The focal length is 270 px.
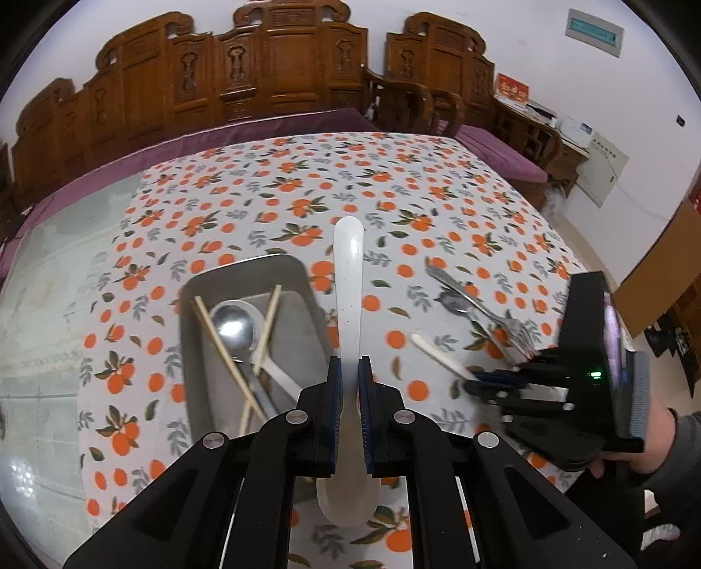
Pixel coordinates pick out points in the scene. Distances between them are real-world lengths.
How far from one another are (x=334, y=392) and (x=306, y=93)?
1.287m

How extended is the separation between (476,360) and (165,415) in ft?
1.049

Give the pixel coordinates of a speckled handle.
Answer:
(348, 280)

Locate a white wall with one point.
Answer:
(547, 57)

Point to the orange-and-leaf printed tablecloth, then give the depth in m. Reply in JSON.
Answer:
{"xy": [306, 184], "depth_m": 0.421}

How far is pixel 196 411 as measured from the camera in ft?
0.564

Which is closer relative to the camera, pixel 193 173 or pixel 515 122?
pixel 193 173

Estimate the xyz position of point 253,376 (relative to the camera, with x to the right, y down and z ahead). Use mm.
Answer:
(-84, 68, 216)

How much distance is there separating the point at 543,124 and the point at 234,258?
152.2 centimetres

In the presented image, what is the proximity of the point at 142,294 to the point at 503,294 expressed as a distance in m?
0.471

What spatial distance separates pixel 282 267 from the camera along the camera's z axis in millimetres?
255

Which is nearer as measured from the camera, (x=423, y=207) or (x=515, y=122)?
(x=423, y=207)

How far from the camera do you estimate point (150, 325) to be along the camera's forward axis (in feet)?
0.805

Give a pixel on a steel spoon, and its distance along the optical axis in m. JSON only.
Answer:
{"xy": [231, 326], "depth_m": 0.231}

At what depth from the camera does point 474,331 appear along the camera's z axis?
28.3 cm

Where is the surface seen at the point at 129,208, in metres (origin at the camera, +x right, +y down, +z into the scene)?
(-0.424, -0.172, 0.367)

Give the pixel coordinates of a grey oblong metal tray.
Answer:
[306, 301]

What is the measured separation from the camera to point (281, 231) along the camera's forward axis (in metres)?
0.347

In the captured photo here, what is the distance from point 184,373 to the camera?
17.4 centimetres

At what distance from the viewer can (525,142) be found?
1021 millimetres

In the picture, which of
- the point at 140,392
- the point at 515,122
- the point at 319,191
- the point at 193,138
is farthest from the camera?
the point at 515,122

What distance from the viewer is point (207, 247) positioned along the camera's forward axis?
32.0cm
